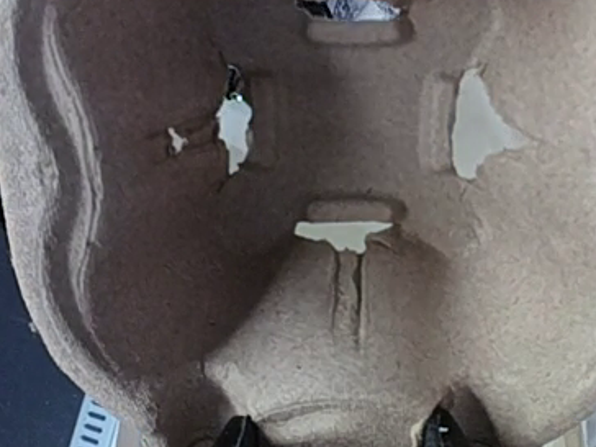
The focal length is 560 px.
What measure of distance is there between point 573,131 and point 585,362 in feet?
0.118

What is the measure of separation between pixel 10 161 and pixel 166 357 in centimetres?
4.1

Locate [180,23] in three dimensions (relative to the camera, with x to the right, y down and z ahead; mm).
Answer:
(-19, -31, 83)

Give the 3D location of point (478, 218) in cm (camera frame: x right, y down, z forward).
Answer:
(3.3, -0.1, 9.9)

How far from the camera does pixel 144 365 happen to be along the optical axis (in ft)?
0.294

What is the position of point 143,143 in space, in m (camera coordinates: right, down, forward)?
(-0.024, -0.012, 0.083)

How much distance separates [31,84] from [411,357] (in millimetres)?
72

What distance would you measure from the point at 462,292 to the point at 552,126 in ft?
0.113

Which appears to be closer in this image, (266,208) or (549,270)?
(549,270)

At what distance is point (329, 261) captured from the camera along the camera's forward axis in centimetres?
10.3

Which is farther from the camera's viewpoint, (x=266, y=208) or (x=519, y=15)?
(x=266, y=208)

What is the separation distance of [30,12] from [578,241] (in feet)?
0.272

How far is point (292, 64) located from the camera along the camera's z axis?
0.093 meters

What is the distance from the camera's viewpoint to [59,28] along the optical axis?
6.6 cm

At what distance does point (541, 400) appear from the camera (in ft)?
0.272

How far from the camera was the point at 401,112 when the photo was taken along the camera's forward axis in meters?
0.096

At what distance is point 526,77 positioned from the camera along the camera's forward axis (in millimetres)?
81

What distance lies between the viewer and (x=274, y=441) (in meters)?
0.090

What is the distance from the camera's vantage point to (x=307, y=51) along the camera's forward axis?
9.2 cm

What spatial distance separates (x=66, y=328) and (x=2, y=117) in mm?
33
